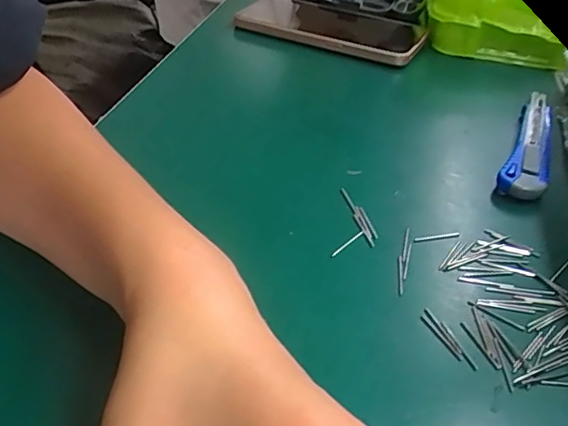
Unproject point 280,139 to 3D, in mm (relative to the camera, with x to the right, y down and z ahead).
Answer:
(-4, -79, 574)

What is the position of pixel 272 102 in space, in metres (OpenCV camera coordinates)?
(-0.012, -0.110, 0.530)

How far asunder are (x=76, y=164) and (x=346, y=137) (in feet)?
1.10

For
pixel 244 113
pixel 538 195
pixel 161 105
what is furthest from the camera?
pixel 161 105

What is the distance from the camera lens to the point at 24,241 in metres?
0.23

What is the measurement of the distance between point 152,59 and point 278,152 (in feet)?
2.05

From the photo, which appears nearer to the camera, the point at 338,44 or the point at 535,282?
the point at 535,282

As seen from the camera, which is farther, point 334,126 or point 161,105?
point 161,105

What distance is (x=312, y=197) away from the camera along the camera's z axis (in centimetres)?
62.0

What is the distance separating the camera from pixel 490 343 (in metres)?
0.22

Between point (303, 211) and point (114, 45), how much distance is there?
68.5cm

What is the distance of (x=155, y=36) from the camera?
1122 millimetres

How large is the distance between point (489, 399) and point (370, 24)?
1.209 ft

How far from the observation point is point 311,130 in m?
0.53

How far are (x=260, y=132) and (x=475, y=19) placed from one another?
246mm

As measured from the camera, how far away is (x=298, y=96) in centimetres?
49.8

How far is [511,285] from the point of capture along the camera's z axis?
24.3 centimetres

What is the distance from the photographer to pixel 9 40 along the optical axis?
0.757 ft

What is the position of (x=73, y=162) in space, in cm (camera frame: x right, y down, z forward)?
(-8.5, -2.0, 21.6)

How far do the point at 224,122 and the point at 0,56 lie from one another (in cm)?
38.6

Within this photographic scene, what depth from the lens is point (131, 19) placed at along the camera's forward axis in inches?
43.32

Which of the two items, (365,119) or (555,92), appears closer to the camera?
(555,92)

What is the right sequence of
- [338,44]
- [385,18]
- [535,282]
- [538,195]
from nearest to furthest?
[535,282]
[538,195]
[338,44]
[385,18]
